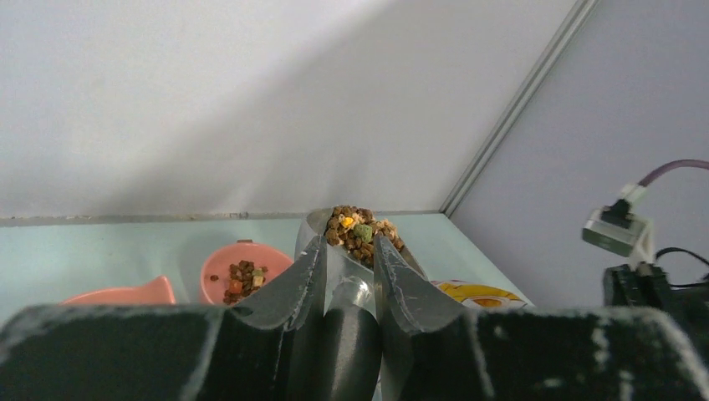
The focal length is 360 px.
Need to know the nearer one: the point at (213, 38) or the point at (605, 77). Answer in a sentence. Of the point at (213, 38) and the point at (605, 77), the lower depth value goes to the point at (213, 38).
Need to know the nearer one: the point at (30, 126) or the point at (466, 91). Answer in a sentence. Of the point at (30, 126) and the point at (466, 91), the lower depth value goes to the point at (30, 126).
From the camera, how far is the point at (683, 27) in inches? Answer in a sentence. In this image, the depth of the point at (683, 27) is roughly 23.9 inches.
Could you estimate how far the point at (431, 261) is from the camera in inches? Answer in a sentence. The range from the camera to the point at (431, 261) is 28.4 inches.
From where this photo was taken, how far away is the point at (686, 62) in inches? Answer in a sentence. The range from the camera to the point at (686, 62) is 23.8 inches.
